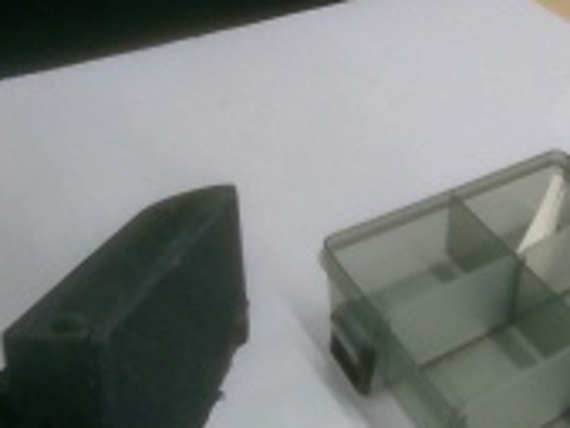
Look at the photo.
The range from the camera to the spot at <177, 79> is 0.486 m.
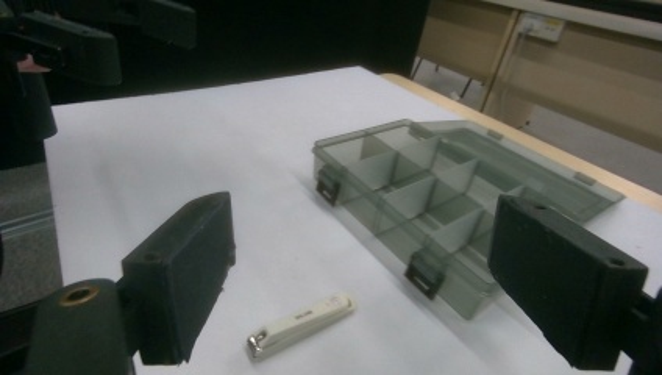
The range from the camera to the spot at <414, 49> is 1.457 m.
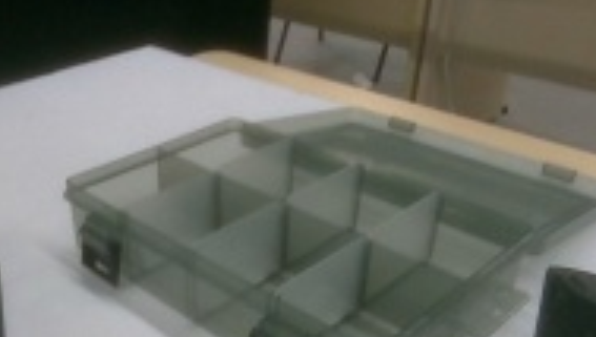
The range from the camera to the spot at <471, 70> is 2.056 m.
